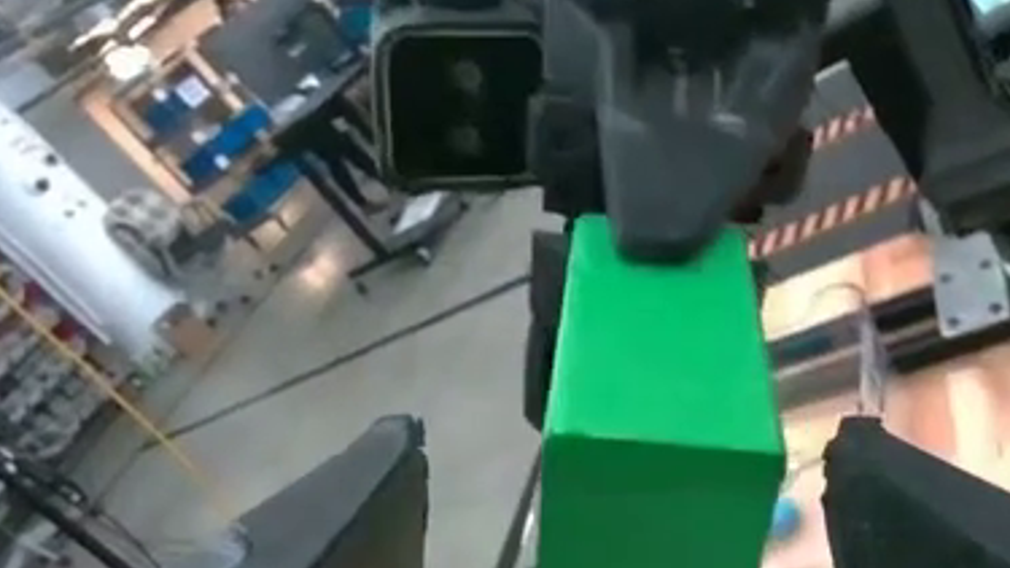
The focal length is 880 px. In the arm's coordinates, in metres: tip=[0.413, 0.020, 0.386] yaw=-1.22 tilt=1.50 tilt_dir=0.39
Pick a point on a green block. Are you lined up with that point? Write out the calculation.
Green block: pixel (655, 421)
Where the gripper would land if lowered vertically: (629, 453)
Offset right in the image ≈ 0.005 m
Offset up in the image ≈ -0.001 m
Image right, in the arm's axes = (cos(yaw), sin(yaw)) = (cos(-1.22), sin(-1.22)) = (0.344, -0.939)
Image up, in the arm's axes = (-sin(yaw), cos(yaw)) = (0.939, 0.344)
Move = offset right × image right + offset up × image up = 0.005 × (0.344, -0.939) + (-0.001) × (0.939, 0.344) = (0.001, -0.005) m
Target = tip + move = (0.413, 0.020) + (0.001, -0.005) = (0.414, 0.015) m
Distance to move = √(0.001² + (-0.005)²) = 0.005 m
Lined up (within 0.02 m)? 0.005 < 0.02, so yes
